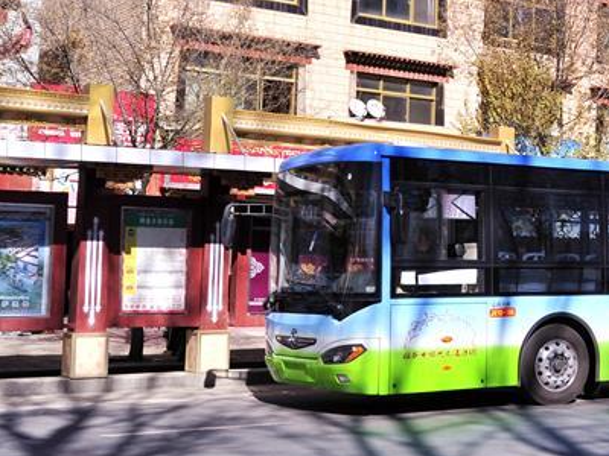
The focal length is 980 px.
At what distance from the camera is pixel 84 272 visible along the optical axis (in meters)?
14.3

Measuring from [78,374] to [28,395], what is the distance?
3.14 ft

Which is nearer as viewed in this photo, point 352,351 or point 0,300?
point 352,351

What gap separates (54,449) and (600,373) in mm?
6724

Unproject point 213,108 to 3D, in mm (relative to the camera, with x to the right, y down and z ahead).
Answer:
(-1348, -1817, 15361)

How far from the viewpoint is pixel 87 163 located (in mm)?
13619

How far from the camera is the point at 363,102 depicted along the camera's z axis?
28.6 metres

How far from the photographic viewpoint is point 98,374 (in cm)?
1426

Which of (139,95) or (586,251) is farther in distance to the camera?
(139,95)

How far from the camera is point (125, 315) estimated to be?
1461 centimetres

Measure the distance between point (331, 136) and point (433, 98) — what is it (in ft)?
36.4

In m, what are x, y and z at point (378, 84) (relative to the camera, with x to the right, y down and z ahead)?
(2.25, -4.34, 29.73)

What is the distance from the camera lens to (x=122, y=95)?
24.4 m

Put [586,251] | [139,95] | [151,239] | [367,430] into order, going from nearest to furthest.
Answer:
[367,430] < [586,251] < [151,239] < [139,95]

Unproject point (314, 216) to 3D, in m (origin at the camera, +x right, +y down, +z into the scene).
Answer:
(0.13, -0.14, 11.94)

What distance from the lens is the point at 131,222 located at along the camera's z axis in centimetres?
1473

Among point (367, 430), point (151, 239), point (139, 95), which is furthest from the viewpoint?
point (139, 95)

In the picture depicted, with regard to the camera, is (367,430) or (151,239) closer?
(367,430)

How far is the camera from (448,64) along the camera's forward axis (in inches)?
1199

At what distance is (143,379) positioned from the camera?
14.0 meters

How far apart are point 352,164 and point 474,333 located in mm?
2444

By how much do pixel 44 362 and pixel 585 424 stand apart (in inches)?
385

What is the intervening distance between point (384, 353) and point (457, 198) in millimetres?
2087
